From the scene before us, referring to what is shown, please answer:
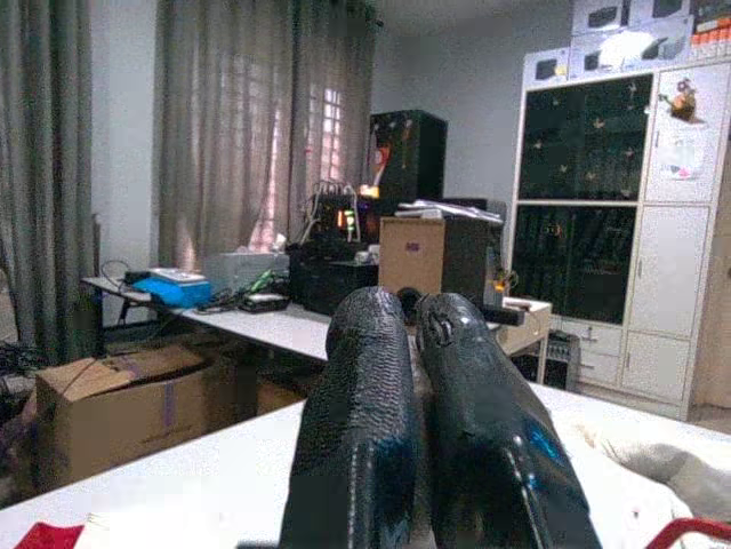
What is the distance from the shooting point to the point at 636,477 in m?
0.511

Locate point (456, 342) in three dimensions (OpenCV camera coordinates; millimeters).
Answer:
(14, 11, 76)

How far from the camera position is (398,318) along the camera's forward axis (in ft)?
0.278

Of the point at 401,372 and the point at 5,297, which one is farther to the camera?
the point at 5,297

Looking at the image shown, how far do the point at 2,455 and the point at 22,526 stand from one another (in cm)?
114.3

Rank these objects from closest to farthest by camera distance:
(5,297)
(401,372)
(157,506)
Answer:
(401,372)
(157,506)
(5,297)

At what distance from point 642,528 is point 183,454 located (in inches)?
21.31

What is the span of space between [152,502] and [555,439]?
0.533 m

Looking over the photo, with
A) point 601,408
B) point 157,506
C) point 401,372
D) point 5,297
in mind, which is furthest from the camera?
point 5,297

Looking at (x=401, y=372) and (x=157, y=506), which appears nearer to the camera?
(x=401, y=372)

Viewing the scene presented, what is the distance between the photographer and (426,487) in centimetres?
6.7

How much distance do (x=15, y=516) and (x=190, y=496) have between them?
175 mm

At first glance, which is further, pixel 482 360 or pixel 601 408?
pixel 601 408

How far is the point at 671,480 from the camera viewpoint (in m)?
0.537

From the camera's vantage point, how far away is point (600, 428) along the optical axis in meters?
0.595

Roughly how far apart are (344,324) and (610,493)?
0.527m

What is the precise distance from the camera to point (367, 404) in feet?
0.200

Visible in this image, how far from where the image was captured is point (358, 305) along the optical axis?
87 millimetres

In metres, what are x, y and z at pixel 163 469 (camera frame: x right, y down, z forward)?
(-0.259, 0.246, 0.581)

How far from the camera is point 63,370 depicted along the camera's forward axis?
124.5 centimetres

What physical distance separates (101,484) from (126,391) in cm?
71.6

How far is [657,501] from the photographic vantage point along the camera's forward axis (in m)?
0.477

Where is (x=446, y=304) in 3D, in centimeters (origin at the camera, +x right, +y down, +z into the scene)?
(1.4, 0.6, 8.7)
